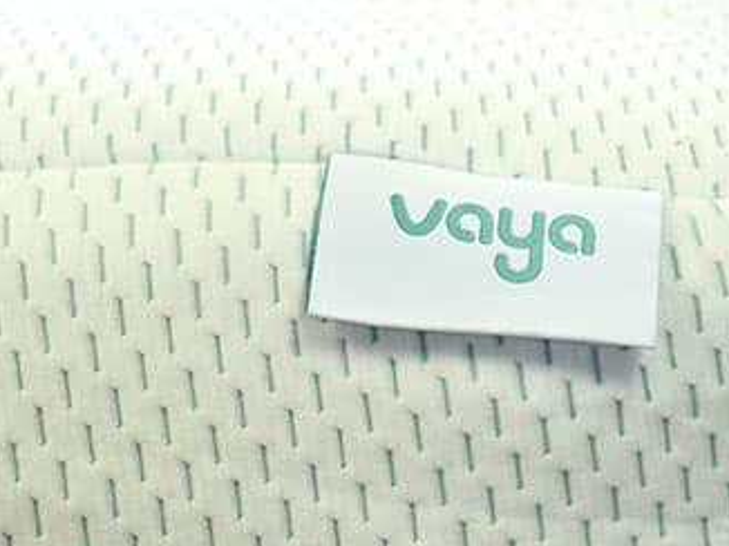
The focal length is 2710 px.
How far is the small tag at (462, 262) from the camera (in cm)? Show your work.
Opposite edges: (315, 235), (661, 279)
Physical span ≈ 11.6 cm
Span in pixels = √((661 − 315)² + (279 − 235)²) = 349 px
Depth = focal length × physical span ÷ span in pixels = 2710 × 11.6 ÷ 349 = 90.1 cm
